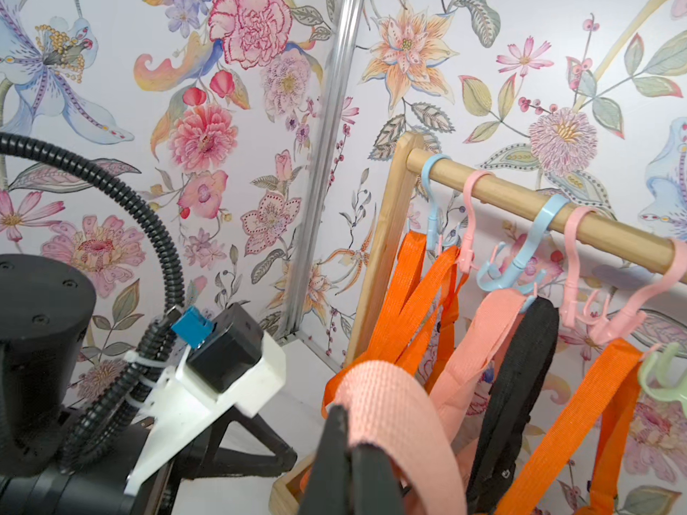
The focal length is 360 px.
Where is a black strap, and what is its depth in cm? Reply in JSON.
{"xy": [517, 386], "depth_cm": 37.6}
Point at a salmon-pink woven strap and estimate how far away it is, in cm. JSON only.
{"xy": [488, 334], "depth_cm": 39.8}
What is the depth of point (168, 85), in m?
0.586
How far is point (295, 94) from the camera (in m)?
0.769
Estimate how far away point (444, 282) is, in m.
0.424
